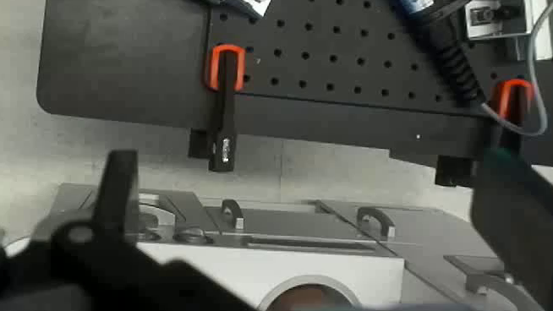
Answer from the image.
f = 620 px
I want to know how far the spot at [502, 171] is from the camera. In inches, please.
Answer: Around 6.1 in.
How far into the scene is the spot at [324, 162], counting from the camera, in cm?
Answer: Around 138.5 cm.
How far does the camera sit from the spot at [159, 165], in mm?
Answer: Around 1296 mm.
